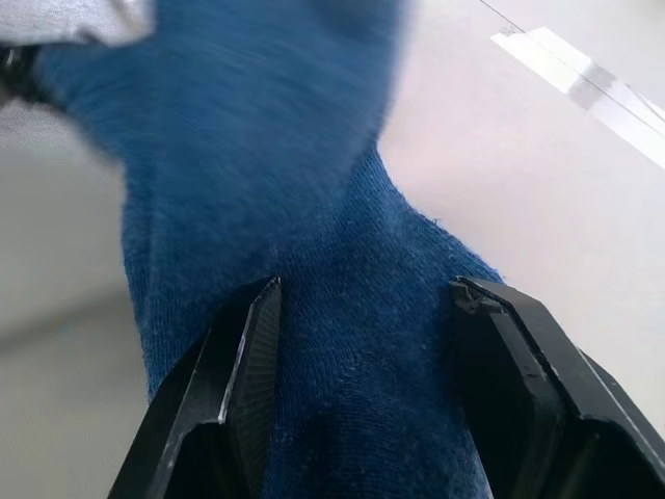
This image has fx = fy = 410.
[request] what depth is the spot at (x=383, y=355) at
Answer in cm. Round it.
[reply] 10 cm.
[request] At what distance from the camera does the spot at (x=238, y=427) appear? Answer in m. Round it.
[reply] Close to 0.06 m.
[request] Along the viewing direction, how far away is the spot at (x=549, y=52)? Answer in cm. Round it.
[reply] Somewhere near 26 cm.
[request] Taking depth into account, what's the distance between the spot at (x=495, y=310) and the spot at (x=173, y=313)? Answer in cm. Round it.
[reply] I'd say 7 cm.
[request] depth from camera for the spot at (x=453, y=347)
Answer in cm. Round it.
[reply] 9 cm, roughly.
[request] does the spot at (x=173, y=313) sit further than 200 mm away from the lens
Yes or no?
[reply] no
